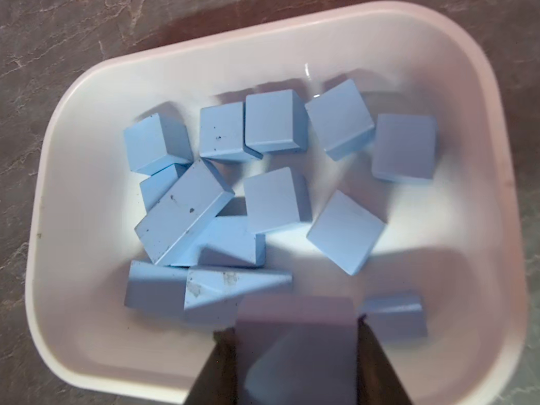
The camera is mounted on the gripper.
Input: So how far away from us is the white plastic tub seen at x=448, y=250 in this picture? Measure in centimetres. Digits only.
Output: 18.5
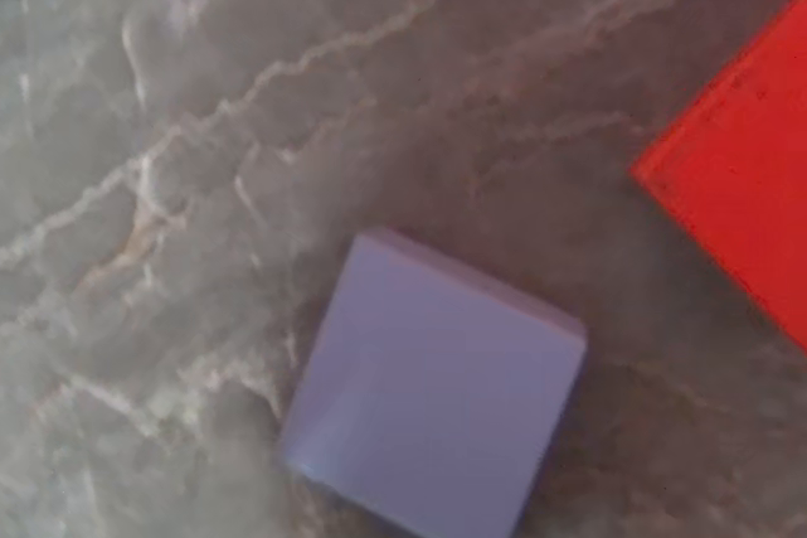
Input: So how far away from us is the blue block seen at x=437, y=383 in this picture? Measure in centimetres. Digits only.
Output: 10.2
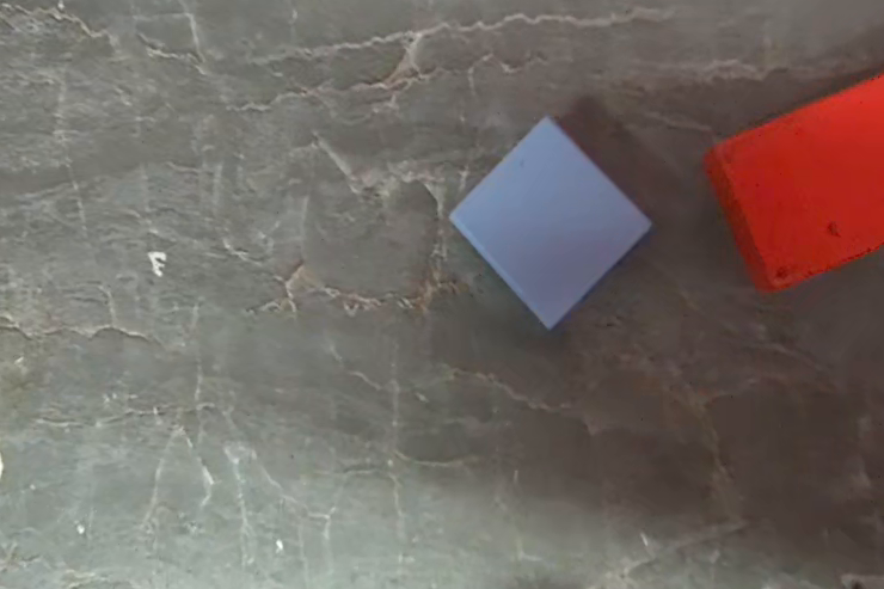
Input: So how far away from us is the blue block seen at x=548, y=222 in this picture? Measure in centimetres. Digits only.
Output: 16.4
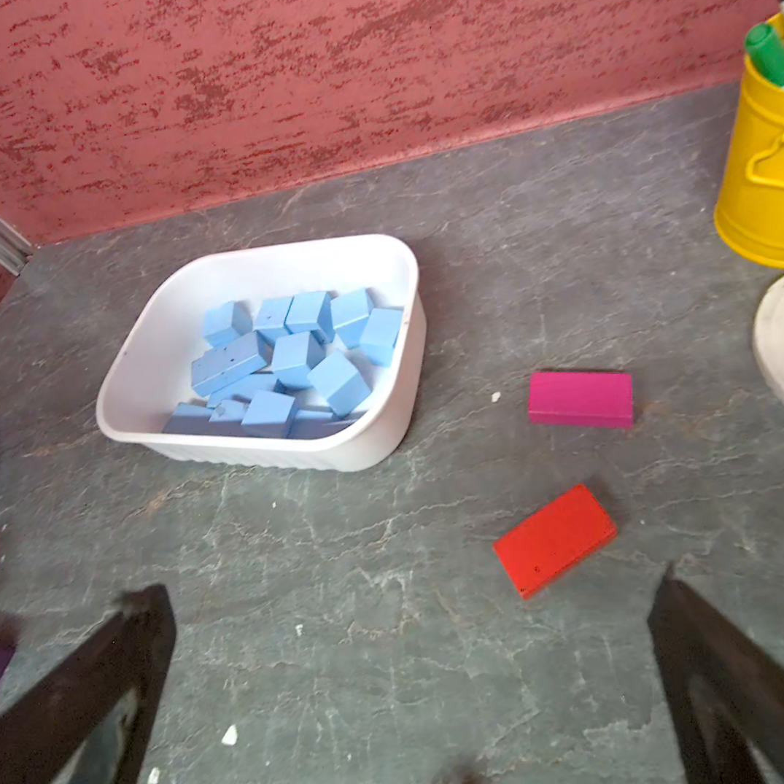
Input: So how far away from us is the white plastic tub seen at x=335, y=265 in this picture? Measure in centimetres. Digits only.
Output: 39.7
